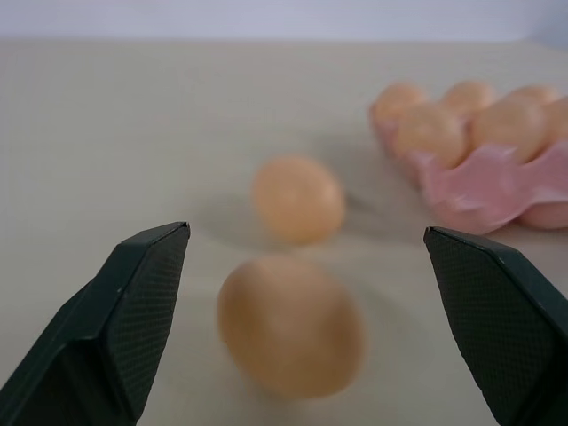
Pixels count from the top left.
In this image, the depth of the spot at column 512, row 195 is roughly 17.1 centimeters.
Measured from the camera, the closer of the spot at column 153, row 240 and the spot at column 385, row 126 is the spot at column 153, row 240.
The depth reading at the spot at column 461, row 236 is 8.9 centimeters.
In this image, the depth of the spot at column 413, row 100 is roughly 23.5 centimeters.
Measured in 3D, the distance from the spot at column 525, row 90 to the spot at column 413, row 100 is 7.3 centimeters.
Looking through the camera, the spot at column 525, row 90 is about 22.8 centimeters away.
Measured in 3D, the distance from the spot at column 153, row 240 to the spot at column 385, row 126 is 19.2 centimeters.
